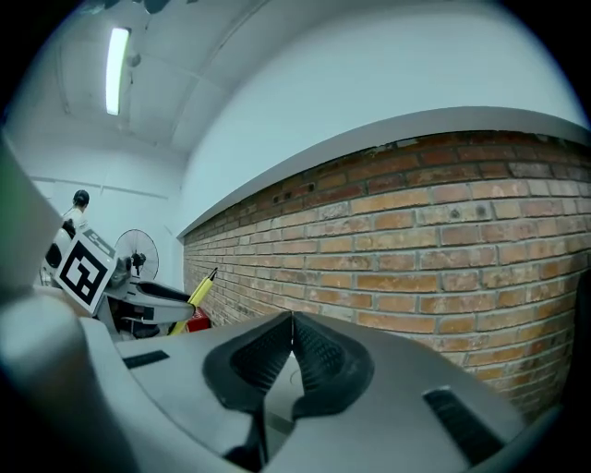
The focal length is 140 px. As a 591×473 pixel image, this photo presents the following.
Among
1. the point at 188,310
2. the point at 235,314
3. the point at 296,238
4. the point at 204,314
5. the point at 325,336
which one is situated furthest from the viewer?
the point at 204,314

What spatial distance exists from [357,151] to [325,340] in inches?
18.85

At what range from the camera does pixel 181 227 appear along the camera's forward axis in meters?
1.544

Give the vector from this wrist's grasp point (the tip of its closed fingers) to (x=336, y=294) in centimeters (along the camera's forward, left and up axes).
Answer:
(31.4, -13.8, -12.8)

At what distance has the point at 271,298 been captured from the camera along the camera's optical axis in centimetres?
59.2

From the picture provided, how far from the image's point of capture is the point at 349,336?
0.067 meters

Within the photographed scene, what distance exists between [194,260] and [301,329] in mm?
1809

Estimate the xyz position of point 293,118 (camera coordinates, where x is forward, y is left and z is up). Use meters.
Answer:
(0.418, 0.009, 0.435)

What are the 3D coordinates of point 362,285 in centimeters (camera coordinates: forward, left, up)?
(37.6, -19.6, -13.8)

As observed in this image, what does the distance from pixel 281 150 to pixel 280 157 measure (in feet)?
0.103

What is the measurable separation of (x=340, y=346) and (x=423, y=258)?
38.0cm

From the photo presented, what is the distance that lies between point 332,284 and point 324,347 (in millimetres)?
389

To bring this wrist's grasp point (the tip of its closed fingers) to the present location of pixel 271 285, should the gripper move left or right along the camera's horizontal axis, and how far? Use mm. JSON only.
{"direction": "left", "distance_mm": 99}

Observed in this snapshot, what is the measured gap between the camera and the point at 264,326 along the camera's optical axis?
83 mm

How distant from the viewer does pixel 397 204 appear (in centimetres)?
33.5

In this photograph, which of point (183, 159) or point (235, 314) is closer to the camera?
point (235, 314)

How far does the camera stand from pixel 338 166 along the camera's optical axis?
0.455 metres

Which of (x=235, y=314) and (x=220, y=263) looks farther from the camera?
(x=220, y=263)

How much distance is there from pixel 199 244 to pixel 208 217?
19.22 inches

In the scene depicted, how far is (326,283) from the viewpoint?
447 mm

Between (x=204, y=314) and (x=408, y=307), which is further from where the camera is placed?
(x=204, y=314)

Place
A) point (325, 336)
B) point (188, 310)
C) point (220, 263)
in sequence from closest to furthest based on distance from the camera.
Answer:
point (325, 336)
point (188, 310)
point (220, 263)

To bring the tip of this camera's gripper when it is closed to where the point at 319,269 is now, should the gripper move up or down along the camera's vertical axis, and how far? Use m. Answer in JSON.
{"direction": "down", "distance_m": 0.055}

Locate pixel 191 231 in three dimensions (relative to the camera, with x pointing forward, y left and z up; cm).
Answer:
(163.2, 140.8, 8.8)

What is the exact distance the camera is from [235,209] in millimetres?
866

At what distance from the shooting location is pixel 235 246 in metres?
0.829

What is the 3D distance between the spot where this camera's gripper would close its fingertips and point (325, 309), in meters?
0.395
